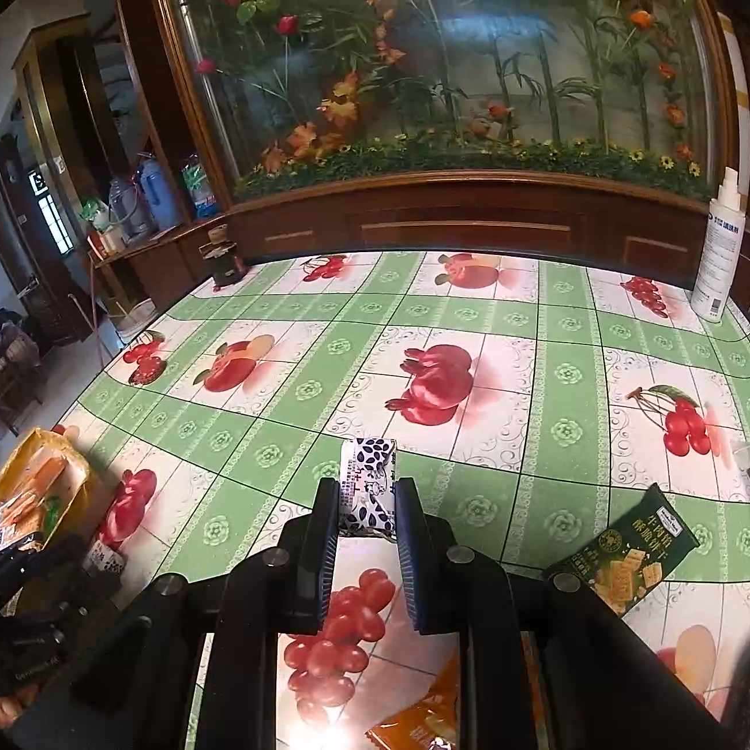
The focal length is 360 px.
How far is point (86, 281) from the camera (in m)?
2.873
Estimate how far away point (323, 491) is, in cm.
10.9
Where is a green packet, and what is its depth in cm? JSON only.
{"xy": [637, 550], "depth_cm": 13.2}
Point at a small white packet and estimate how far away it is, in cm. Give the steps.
Pixel: (368, 459)
Edge pixels: (366, 536), (367, 437)
Size in pixels = sqrt((367 - 366)^2 + (536 - 437)^2) = 99 px
Actual size ≈ 3.4 cm
Distance = focal length * actual size / size in pixels = 360 * 3.4 / 99 = 12.4 cm
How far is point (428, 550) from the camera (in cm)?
8.2
